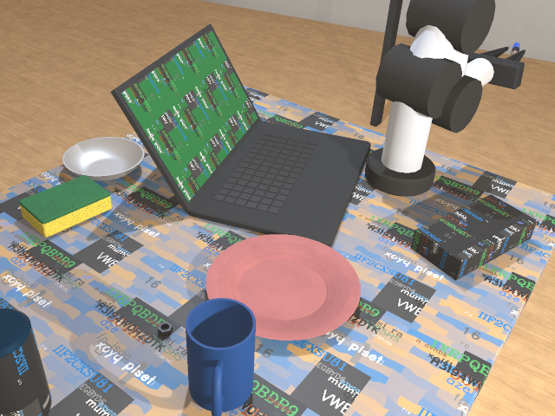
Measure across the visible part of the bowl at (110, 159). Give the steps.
Physical size ~ 13.5 cm
Endpoints: (62, 159), (142, 159)
Apparent size = 142 - 62 = 80 px
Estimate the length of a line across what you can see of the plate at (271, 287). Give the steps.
Physical size ~ 20.8 cm
Endpoints: (205, 287), (360, 287)
Apparent size = 360 - 205 = 155 px
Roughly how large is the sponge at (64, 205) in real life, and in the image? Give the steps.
Physical size ~ 12.3 cm
Endpoints: (28, 220), (106, 190)
Apparent size = sqrt((106 - 28)**2 + (220 - 190)**2) = 84 px
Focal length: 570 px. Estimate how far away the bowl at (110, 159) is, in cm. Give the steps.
Distance = focal length * physical size / apparent size = 570 * 13.5 / 80 = 96.2 cm
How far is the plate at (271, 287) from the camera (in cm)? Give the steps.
Distance = focal length * physical size / apparent size = 570 * 20.8 / 155 = 76.5 cm
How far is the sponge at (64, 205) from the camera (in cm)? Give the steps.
Distance = focal length * physical size / apparent size = 570 * 12.3 / 84 = 83.5 cm
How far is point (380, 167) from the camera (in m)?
0.995
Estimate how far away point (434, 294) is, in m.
0.787
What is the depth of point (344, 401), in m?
0.634
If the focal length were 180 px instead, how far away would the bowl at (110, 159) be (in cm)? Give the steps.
Distance = focal length * physical size / apparent size = 180 * 13.5 / 80 = 30.4 cm
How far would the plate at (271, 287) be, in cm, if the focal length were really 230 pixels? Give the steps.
Distance = focal length * physical size / apparent size = 230 * 20.8 / 155 = 30.9 cm
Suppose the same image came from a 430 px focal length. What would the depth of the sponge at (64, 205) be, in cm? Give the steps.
Distance = focal length * physical size / apparent size = 430 * 12.3 / 84 = 63.0 cm
